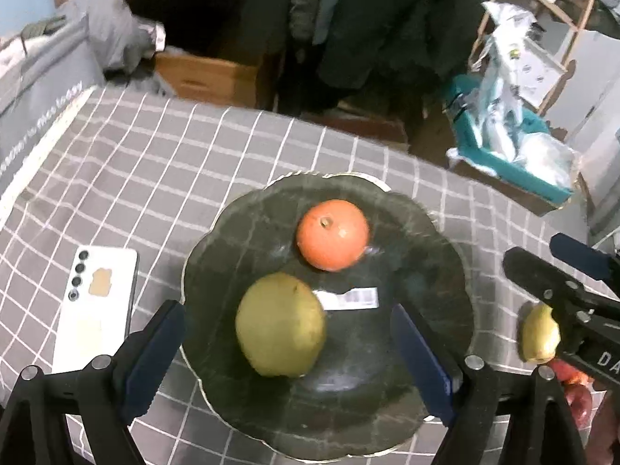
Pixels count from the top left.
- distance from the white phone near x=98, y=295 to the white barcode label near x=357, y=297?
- 24.5 centimeters
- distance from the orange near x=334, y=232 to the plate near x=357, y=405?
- 15.5 centimeters
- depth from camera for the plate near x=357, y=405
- 20.7 centimeters
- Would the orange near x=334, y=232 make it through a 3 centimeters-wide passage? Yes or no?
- no
